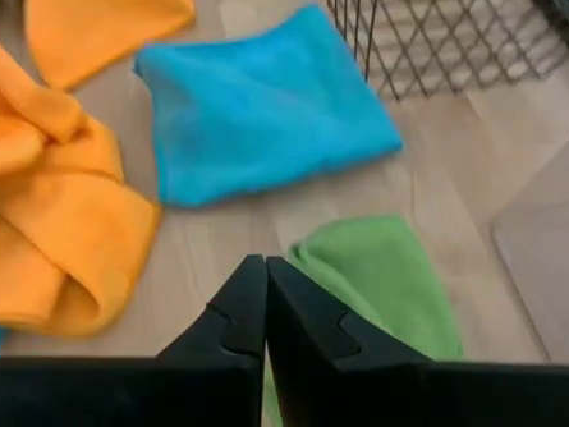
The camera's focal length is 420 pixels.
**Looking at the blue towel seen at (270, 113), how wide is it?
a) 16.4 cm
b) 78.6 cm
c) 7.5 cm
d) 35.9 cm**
a

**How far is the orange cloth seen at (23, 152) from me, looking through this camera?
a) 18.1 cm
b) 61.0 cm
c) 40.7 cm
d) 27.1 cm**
d

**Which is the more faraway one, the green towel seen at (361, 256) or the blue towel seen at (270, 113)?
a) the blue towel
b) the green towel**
a

